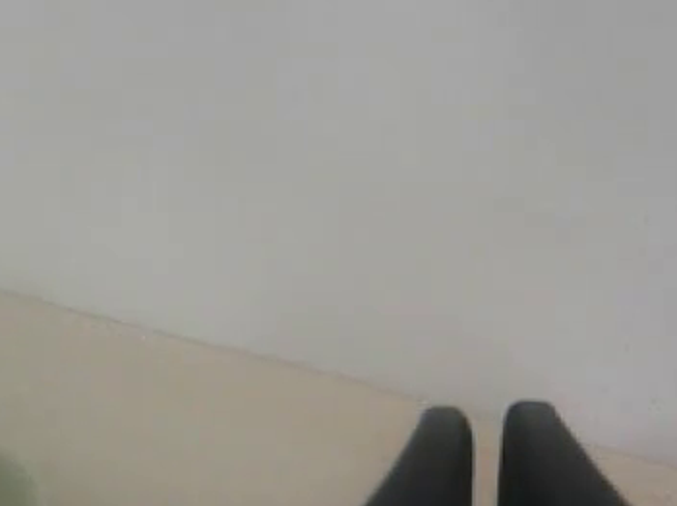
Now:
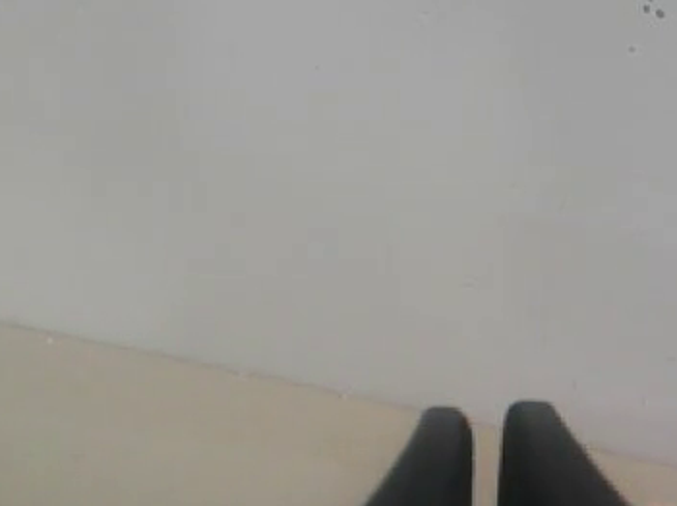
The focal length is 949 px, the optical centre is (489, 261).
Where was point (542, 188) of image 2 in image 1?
[628, 201]
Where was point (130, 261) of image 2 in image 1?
[224, 264]
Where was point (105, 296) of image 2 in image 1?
[199, 297]
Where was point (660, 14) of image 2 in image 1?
out of view
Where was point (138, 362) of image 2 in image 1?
[228, 362]
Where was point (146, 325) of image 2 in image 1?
[236, 326]
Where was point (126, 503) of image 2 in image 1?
[216, 498]
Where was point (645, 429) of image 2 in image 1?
out of view
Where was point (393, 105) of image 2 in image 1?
[482, 116]
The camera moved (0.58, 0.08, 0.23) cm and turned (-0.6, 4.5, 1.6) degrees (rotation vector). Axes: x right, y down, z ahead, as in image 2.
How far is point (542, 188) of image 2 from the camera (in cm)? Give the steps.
Match in image 1: (628, 201)
Lens distortion: small
With the camera's turn undone = (628, 201) rotated by (0.6, -4.5, -1.6) degrees = (551, 189)
Parallax in x = 551 - 542 = 9 px, too small to triangulate
Depth ≈ 65.5 cm
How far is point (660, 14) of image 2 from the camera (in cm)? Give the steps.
Match in image 1: out of view, so can't triangulate
Depth ≈ 61.3 cm
